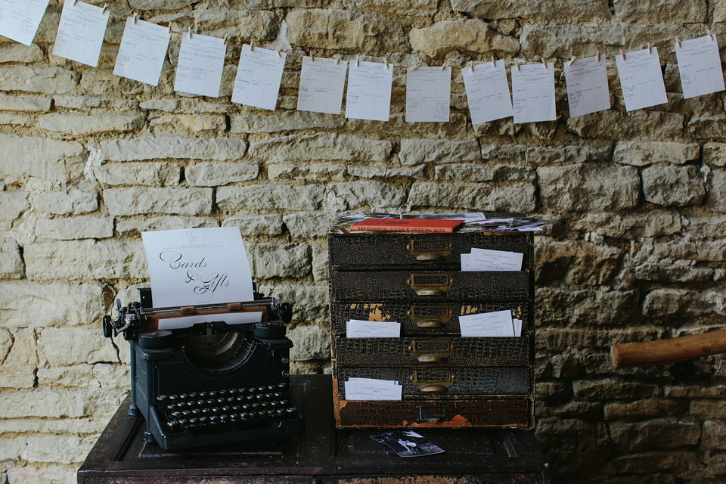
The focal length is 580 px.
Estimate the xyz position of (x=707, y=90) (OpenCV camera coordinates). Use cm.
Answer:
(131, -58, 221)

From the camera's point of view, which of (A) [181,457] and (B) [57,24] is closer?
(A) [181,457]

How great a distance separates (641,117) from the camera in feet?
7.34

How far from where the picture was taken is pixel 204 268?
1.67 meters

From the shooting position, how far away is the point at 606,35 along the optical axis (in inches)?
86.3

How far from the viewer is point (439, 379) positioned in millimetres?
1609

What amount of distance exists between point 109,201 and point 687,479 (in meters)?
2.56

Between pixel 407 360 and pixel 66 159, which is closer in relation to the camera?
pixel 407 360

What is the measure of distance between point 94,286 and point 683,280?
2.29m

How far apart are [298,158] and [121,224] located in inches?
28.4

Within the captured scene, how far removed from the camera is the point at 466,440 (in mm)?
1586

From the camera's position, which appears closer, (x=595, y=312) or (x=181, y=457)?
(x=181, y=457)

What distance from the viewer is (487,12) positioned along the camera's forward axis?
218 cm

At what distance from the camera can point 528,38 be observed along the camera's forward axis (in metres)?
2.18

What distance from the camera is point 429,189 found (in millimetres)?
2230

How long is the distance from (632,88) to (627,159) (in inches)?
10.5

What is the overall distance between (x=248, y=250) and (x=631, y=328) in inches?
60.8

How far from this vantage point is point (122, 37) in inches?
82.2

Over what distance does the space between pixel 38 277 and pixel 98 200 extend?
375 mm

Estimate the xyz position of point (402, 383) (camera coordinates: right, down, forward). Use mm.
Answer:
(111, 397, 1620)

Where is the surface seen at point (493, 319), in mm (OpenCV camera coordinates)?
(358, 213, 1588)
